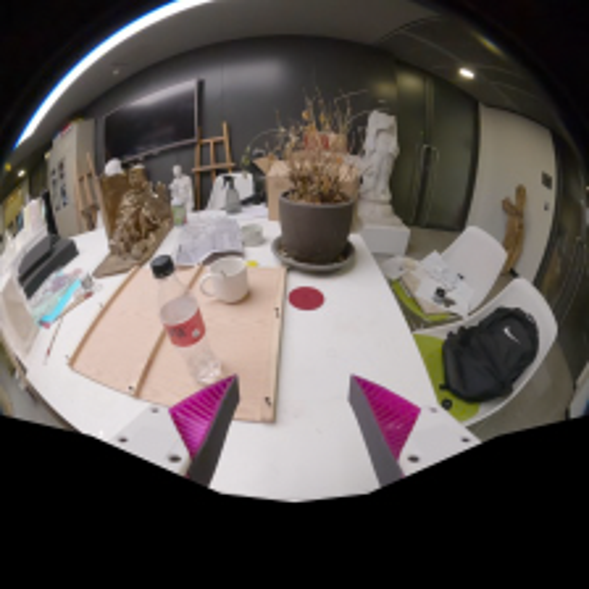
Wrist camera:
**Please tell me whether the plant pot near (316, 227) or the bottle near (185, 329) is farther from the camera.**
plant pot

**I'd like the distance from the camera to the wooden board near (132, 322). (Unit: inches)**
19.3

**Could you check if the cup near (227, 277) is closer to the camera than 27 inches? (yes/no)**
Yes.

**Identify whichever of the surface at (256, 227) and the surface at (195, 188) lies farther from the camera.**
surface at (195, 188)

**Can you measure the cup near (227, 277) to the plant pot near (316, 227)? (Unit: inches)**
10.6

